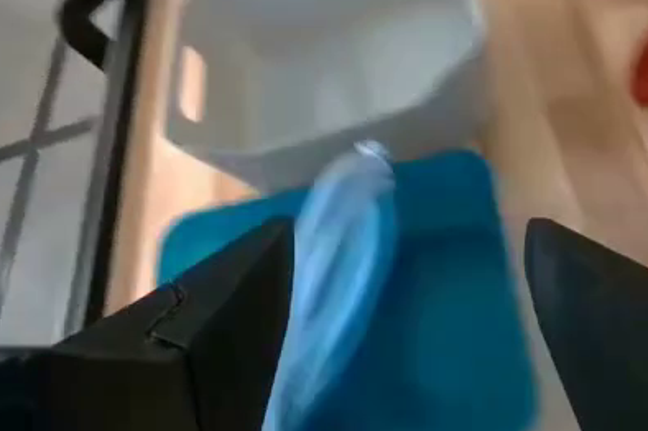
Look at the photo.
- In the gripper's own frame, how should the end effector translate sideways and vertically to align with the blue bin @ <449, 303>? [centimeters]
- Right: 3 centimeters, down: 12 centimeters.
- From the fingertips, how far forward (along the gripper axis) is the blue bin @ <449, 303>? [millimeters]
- About 146 millimeters.
